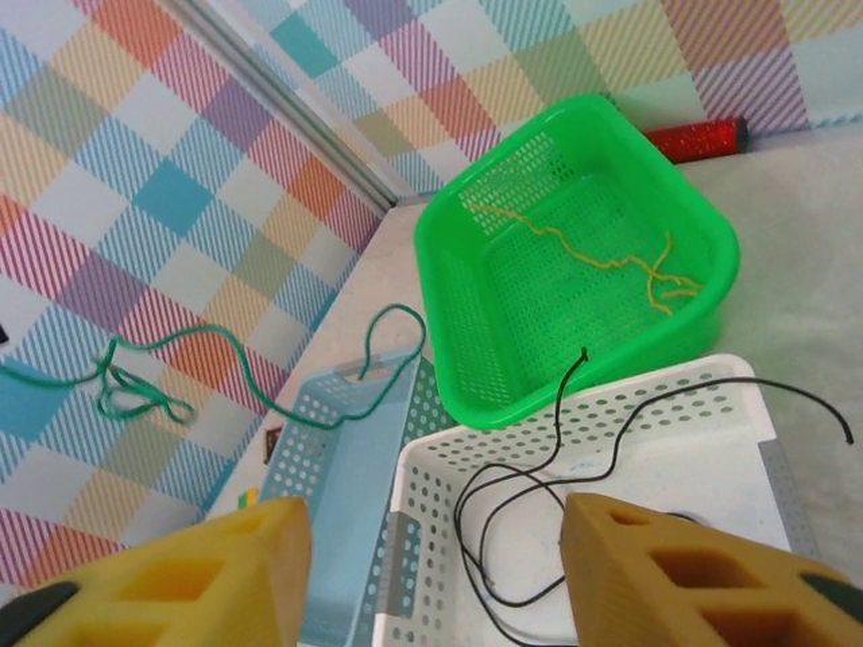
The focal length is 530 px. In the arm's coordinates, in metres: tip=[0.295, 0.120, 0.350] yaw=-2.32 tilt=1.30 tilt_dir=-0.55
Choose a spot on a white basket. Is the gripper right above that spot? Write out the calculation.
White basket: pixel (699, 457)
Where the gripper would land: below the image
Gap right in the image ~ 0.007 m
Gap up in the image ~ 0.167 m
Image right, in the arm's axes = (cos(yaw), sin(yaw)) = (cos(-2.32), sin(-2.32)) = (-0.681, -0.732)
Image up, in the arm's axes = (-sin(yaw), cos(yaw)) = (0.732, -0.681)
Move = gap right * image right + gap up * image up = 0.007 * (-0.681, -0.732) + 0.167 * (0.732, -0.681) = (0.117, -0.119) m
New position = tip + move = (0.295, 0.120) + (0.117, -0.119) = (0.412, 0.001) m
Distance to move = sqrt(0.117**2 + (-0.119)**2) = 0.167 m
Lined up (within 0.02 m)? 0.167 >= 0.02, so no
